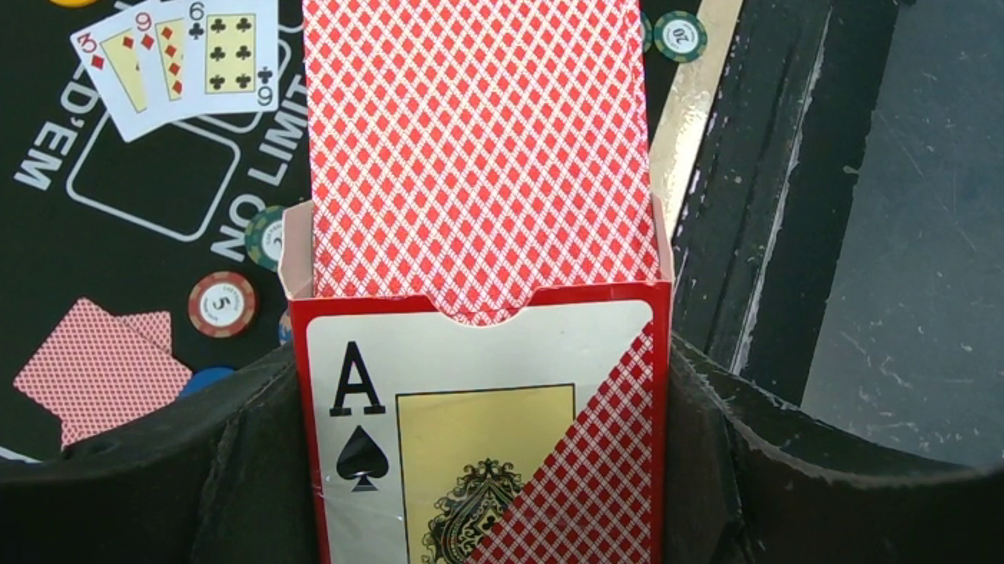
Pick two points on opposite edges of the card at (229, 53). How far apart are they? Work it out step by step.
Real size ≈ 6.2 cm
Endpoints: (186, 55), (279, 52)
Size in pixels = √((279 - 186)² + (55 - 52)²) = 93 px
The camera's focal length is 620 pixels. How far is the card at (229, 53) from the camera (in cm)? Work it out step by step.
Distance from the camera = focal length × real size / size in pixels = 620 × 6.2 / 93 = 41.3 cm
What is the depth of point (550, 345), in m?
0.10
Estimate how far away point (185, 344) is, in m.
0.38
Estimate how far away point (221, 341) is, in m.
0.38
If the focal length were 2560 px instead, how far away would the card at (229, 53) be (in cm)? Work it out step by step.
Distance from the camera = focal length × real size / size in pixels = 2560 × 6.2 / 93 = 170.7 cm
